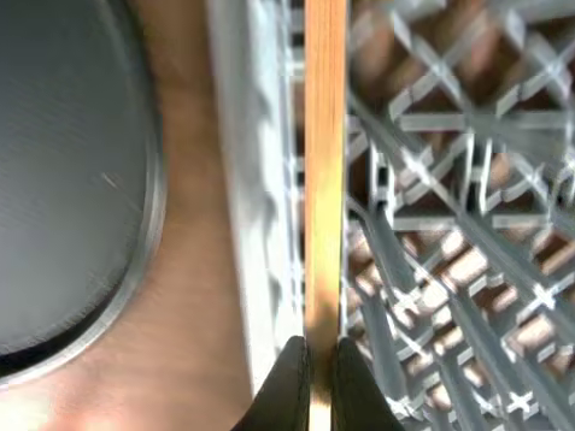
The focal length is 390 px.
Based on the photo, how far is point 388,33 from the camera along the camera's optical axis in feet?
0.630

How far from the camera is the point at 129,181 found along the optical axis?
0.233m

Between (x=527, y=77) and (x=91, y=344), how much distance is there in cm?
31.9

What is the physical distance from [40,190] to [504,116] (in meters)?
0.266

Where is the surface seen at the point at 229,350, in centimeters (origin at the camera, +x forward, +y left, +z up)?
(28.1, 4.1, -9.6)

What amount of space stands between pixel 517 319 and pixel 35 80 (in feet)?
1.054

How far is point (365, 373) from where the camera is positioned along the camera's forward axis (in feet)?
0.235

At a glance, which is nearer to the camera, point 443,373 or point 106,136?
point 106,136

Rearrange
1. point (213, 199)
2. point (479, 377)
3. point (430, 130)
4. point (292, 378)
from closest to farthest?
1. point (292, 378)
2. point (430, 130)
3. point (213, 199)
4. point (479, 377)

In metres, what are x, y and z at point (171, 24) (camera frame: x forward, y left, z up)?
(0.204, 0.059, 0.098)

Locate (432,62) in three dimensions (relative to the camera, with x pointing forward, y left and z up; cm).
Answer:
(19.5, -7.4, 7.9)

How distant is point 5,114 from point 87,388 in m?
0.198

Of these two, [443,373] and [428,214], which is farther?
[443,373]

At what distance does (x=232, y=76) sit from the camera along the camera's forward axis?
0.662 ft

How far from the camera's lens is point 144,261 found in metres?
0.252

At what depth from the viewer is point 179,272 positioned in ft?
0.847

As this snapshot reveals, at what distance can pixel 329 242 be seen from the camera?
0.084 m

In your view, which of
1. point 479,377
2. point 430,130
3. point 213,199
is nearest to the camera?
point 430,130

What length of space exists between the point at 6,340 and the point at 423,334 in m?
0.286

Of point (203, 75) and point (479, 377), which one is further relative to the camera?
point (479, 377)

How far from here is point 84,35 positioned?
0.672ft

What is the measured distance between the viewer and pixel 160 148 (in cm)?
22.5

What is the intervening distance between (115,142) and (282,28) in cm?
11.3
